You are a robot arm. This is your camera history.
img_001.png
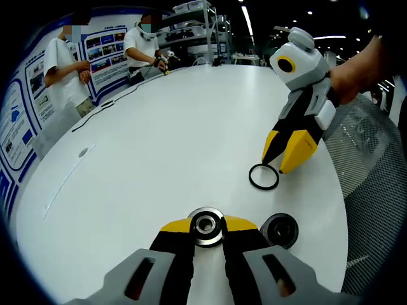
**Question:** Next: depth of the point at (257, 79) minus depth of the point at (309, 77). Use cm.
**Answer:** That's about 49.8 centimetres.

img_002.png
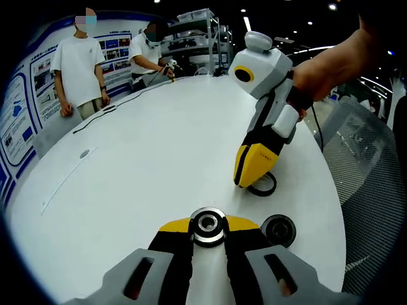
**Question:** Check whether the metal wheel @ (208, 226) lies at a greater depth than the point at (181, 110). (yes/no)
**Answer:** no

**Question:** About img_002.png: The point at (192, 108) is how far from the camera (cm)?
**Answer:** It's 43.4 centimetres away.

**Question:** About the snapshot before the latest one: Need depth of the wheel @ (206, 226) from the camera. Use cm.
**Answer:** The camera is 12.0 centimetres from the wheel @ (206, 226).

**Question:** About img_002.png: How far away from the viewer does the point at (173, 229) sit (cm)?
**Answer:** Somewhere near 8.0 centimetres.

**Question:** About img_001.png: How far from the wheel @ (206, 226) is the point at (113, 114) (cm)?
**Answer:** Around 56.5 centimetres.

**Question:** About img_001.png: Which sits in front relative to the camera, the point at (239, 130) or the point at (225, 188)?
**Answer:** The point at (225, 188).

